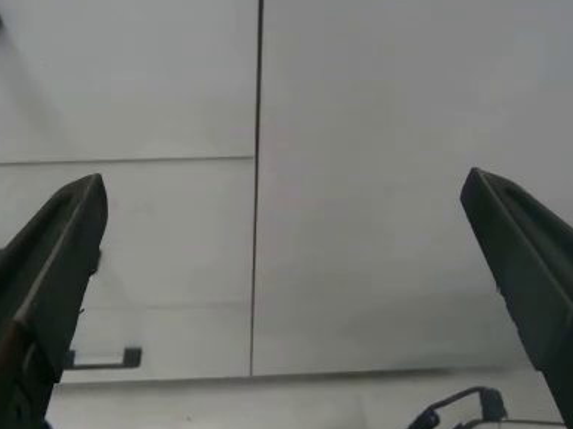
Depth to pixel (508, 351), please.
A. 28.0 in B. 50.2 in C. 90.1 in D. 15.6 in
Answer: A
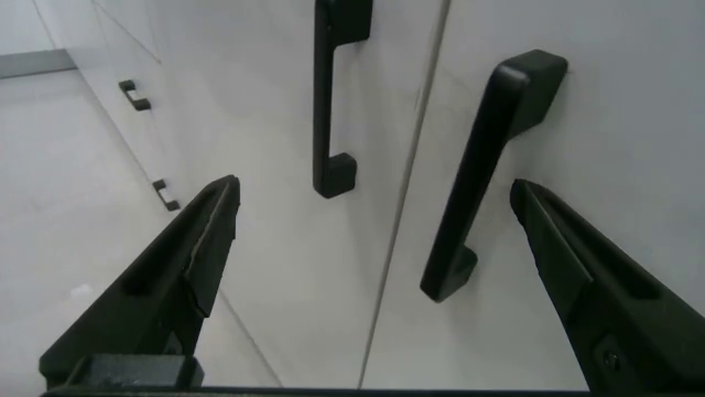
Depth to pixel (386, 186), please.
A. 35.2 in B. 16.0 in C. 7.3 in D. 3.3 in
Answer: C
